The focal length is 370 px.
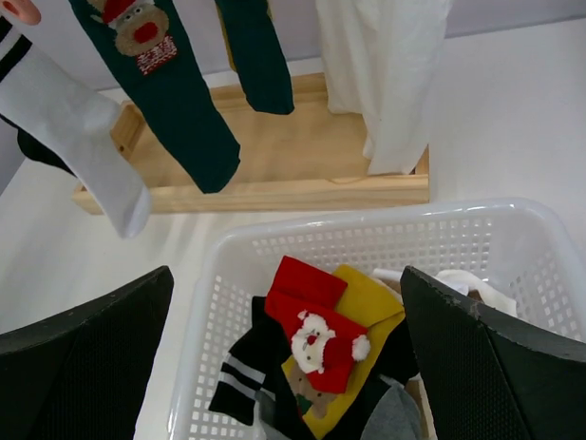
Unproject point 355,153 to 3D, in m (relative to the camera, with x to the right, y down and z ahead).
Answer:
(0.094, -0.099, 0.557)

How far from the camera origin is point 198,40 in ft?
2.50

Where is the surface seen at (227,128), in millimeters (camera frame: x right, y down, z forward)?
(-80, -112, 457)

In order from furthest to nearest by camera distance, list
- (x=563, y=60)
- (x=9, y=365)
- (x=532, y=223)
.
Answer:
(x=563, y=60) → (x=532, y=223) → (x=9, y=365)

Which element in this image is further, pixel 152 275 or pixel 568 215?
pixel 568 215

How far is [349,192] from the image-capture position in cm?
47.8

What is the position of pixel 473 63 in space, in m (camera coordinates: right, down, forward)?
(0.291, -0.252, 0.593)

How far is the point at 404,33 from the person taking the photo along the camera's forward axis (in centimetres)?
28.6

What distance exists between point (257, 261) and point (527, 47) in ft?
1.77

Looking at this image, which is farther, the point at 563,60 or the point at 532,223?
the point at 563,60

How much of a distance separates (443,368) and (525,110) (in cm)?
53.2

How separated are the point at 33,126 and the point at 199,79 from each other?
6.56 inches

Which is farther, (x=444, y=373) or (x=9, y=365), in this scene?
(x=444, y=373)

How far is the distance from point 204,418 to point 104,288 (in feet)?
1.01

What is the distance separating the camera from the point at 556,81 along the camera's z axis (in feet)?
1.73

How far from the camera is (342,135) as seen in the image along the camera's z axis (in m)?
0.58

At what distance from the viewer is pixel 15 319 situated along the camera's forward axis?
58.3cm

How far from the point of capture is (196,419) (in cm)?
33.5

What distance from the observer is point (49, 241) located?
0.66 m

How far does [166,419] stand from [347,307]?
0.825ft

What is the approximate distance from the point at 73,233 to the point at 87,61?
0.45 metres

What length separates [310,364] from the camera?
0.35 metres

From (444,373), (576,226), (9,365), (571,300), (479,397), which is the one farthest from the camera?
(576,226)
